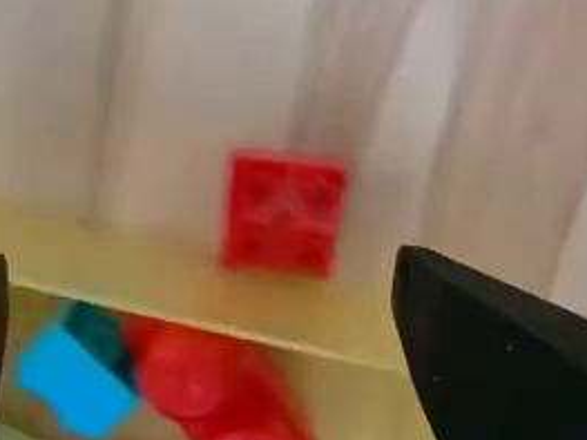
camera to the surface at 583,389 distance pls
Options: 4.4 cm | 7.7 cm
7.7 cm
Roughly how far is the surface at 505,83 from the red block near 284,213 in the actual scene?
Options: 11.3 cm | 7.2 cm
7.2 cm
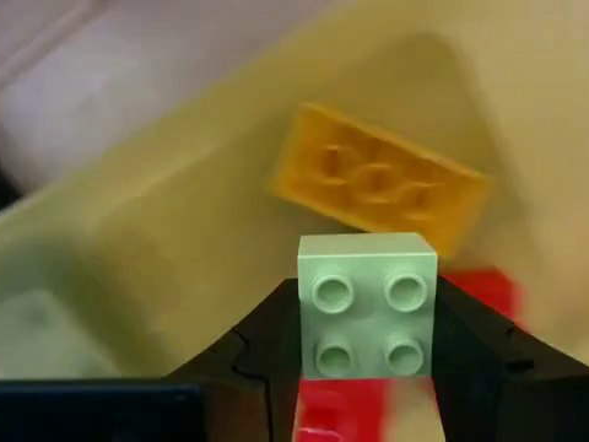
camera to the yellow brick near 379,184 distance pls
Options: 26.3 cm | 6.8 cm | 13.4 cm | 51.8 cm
13.4 cm
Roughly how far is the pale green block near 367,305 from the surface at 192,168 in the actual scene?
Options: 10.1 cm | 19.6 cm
10.1 cm
